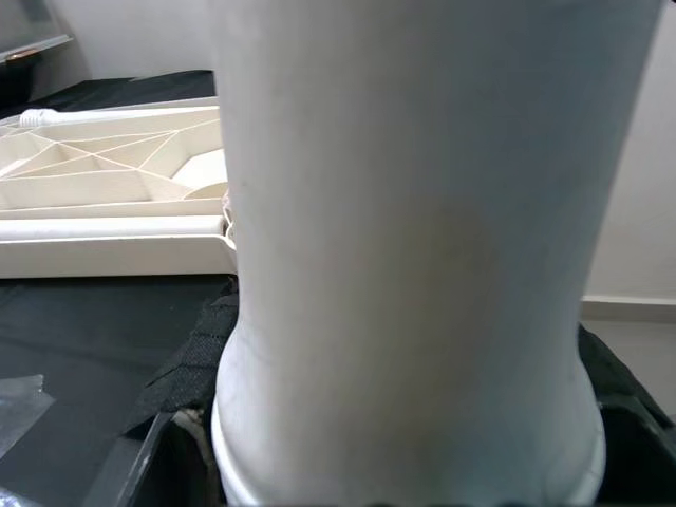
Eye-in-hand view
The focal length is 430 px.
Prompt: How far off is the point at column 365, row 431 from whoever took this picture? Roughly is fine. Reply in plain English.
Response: I'd estimate 63 millimeters.

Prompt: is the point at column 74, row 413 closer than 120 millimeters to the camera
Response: no

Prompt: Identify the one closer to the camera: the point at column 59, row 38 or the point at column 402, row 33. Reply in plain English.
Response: The point at column 402, row 33 is nearer the lens.

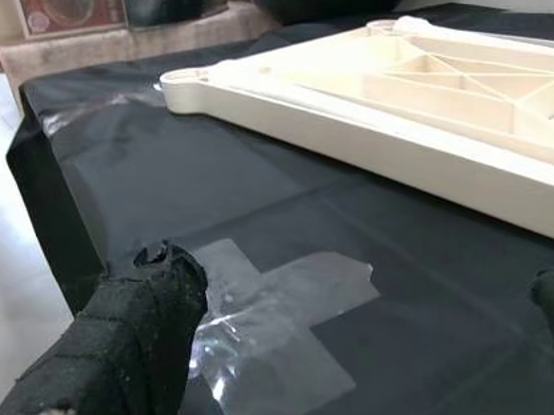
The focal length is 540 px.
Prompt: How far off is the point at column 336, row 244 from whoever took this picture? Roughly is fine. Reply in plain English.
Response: I'd estimate 325 millimeters.

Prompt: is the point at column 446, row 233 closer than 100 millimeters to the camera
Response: no

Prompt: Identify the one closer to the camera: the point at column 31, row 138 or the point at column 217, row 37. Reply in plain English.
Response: The point at column 31, row 138 is nearer the lens.

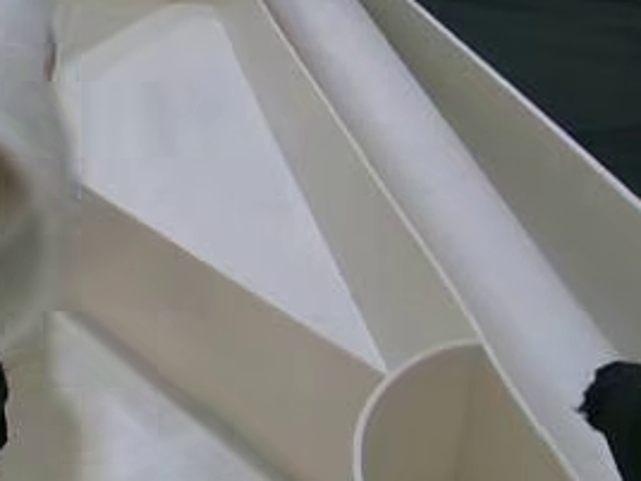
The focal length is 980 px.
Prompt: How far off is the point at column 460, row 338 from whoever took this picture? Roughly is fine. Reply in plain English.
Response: I'd estimate 184 millimeters.

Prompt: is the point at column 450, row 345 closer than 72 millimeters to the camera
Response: no

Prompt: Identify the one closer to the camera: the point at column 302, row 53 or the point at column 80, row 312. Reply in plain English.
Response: The point at column 80, row 312 is nearer the lens.

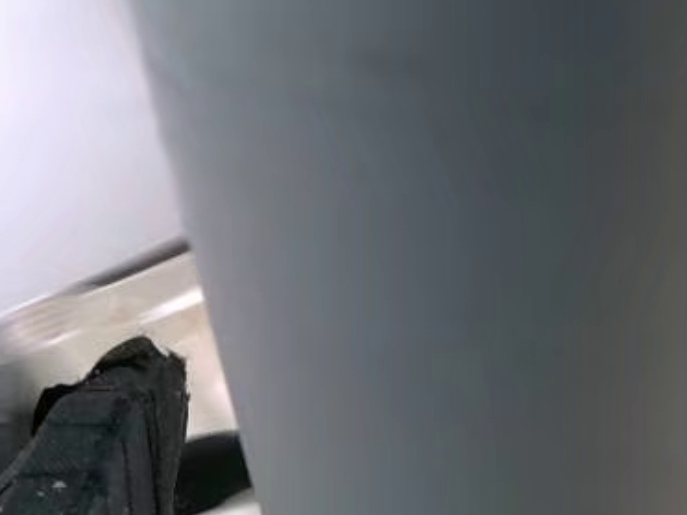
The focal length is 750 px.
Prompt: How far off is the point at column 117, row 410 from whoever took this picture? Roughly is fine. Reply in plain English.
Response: I'd estimate 80 millimeters.

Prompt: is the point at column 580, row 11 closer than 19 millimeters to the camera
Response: no

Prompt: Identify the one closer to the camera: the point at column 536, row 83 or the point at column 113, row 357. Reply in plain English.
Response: The point at column 536, row 83 is nearer the lens.

